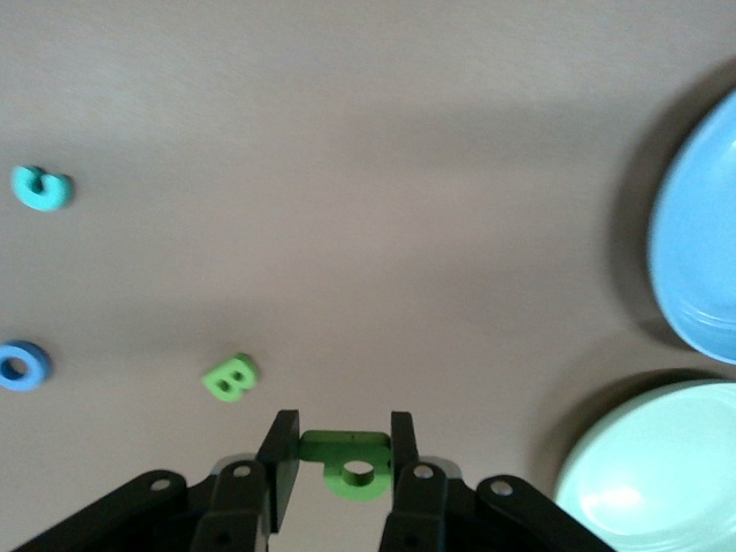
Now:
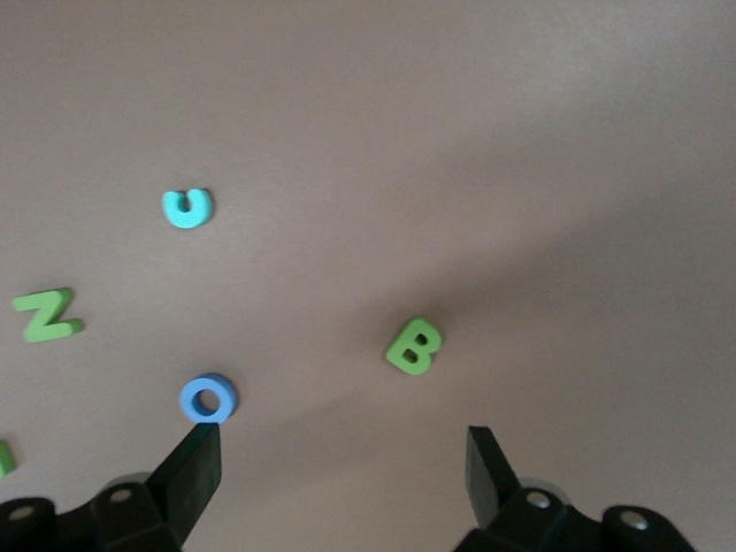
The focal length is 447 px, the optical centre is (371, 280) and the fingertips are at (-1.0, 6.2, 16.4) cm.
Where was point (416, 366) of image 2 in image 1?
[227, 394]
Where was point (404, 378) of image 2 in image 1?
[214, 401]
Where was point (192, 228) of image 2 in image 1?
[40, 210]
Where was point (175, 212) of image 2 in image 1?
[25, 189]
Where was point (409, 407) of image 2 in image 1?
[212, 424]
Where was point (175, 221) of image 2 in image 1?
[23, 198]
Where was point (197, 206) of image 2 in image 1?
[51, 192]
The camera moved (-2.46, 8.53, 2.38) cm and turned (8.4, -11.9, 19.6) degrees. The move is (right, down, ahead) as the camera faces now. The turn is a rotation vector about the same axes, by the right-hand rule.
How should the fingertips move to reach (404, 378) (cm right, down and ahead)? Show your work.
Match in image 1: (214, 401)
Lens distortion: small
Without the rotation = (214, 401) rotated by (-8.4, 11.9, -19.6) degrees = (366, 499)
Parallax in y = 499 − 378 = 121 px
Pixels from centre = 499 − 280 = 219 px
Depth = (focal length × move down − pixels from centre × move ahead) / parallax = (447 × 8.53 − 219 × 2.38) / 121 = (3812.91 − 521.22) / 121 = 3291.69 / 121 = 27.2 cm
Right of the camera = (x − centre x) × depth / focal length = (404 − 371) × 27.2 / 447 = 2.0 cm
Down from the camera = (y − centre y) × depth / focal length = (378 − 280) × 27.2 / 447 = 6.0 cm
From the fingertips = (right, down, depth) − fingertips = (2.0, 6.0, 27.2) − (-1.0, 6.2, 16.4) = (3.0, -0.2, 10.8) cm
Between the fingers? no
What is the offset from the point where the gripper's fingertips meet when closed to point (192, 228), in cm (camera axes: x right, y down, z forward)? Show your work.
Match in image 1: (40, 210)
Lens distortion: small
Without the rotation = (40, 210) rotated by (-8.4, 11.9, -19.6) degrees = (170, 367)
Parallax in y = 367 − 228 = 139 px
Pixels from centre = 367 − 280 = 87 px
Depth = (focal length × move down − pixels from centre × move ahead) / parallax = (447 × 8.53 − 87 × 2.38) / 139 = (3812.91 − 207.06) / 139 = 3605.85 / 139 = 25.9 cm
Right of the camera = (x − centre x) × depth / focal length = (192 − 371) × 25.9 / 447 = -10.4 cm
Down from the camera = (y − centre y) × depth / focal length = (228 − 280) × 25.9 / 447 = -3.0 cm
From the fingertips = (right, down, depth) − fingertips = (-10.4, -3.0, 25.9) − (-1.0, 6.2, 16.4) = (-9.4, -9.2, 9.5) cm
Between the fingers? no
